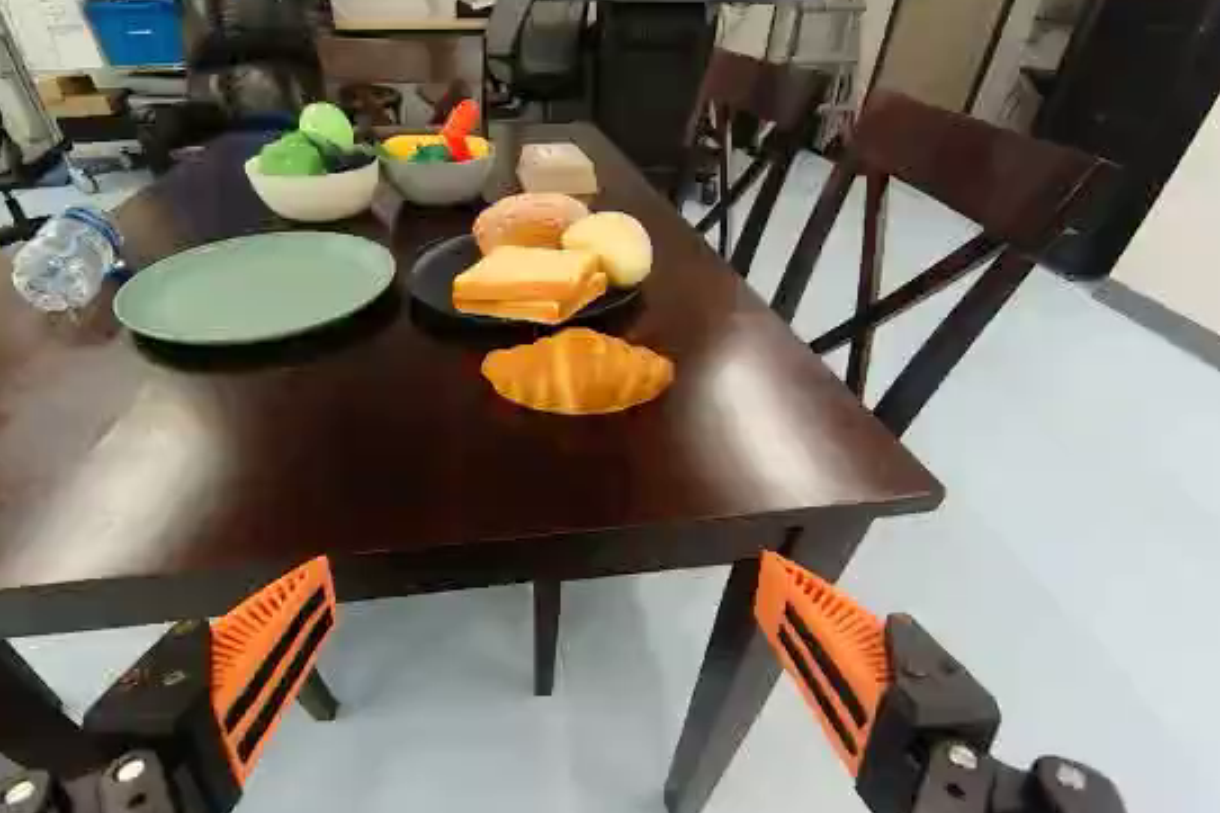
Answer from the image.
Compared with the golden croissant, is the black plate at x=446, y=260 farther from the camera or closer to it?
=> farther
Horizontally in the photo, is the path from the green plate at x=266, y=287 to the golden croissant to the right or to the left?
=> right
For the black plate at x=446, y=260 to reach the location of the green plate at x=266, y=287, what distances along the camera's left/right, up/down and forward/back are needed? Measure in cm. Count right and up and forward as positive.
=> [-16.9, -4.9, -6.2]
Is the golden croissant over 9 cm across? Reply YES or NO.
=> NO
